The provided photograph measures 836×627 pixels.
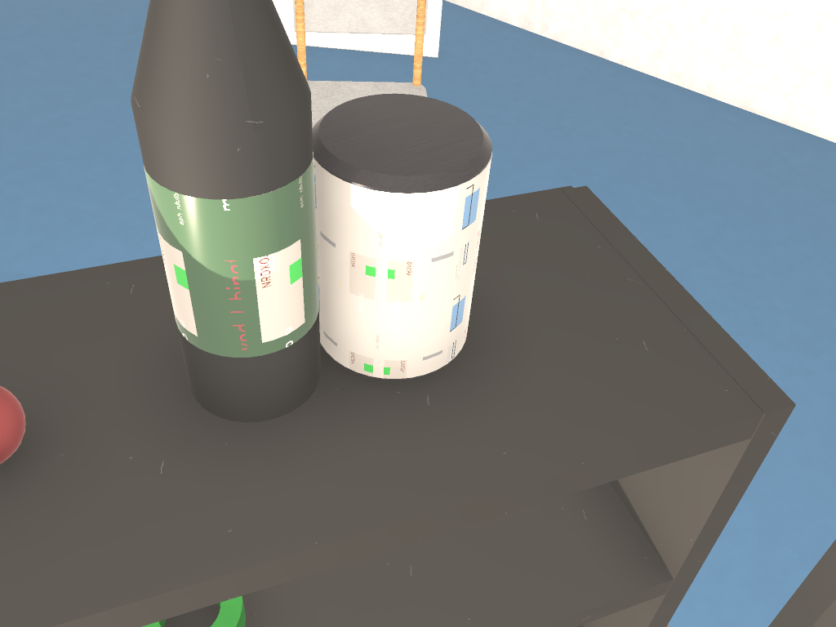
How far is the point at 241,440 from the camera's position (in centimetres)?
32.6

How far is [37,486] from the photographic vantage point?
0.304m

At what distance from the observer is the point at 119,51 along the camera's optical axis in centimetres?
369.7

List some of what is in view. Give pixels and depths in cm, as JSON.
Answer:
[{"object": "can", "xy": [397, 231], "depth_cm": 29.6}]

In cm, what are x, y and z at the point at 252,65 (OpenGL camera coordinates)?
(-5.1, 7.7, -23.8)

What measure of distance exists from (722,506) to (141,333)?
0.311 m

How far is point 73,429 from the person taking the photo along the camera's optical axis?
0.325 metres

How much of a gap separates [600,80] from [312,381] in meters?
3.748

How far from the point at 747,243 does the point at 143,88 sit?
2885mm

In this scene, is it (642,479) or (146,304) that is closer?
(146,304)

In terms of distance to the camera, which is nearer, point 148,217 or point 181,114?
point 181,114

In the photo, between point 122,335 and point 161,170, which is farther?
point 122,335

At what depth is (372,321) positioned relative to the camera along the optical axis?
0.328 m

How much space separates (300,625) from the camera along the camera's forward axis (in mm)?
421

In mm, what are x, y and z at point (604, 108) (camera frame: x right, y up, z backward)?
(861, 943, -3550)

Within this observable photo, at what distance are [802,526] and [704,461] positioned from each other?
177.9 centimetres

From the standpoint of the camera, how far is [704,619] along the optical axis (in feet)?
5.657

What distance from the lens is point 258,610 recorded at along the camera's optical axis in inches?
16.77
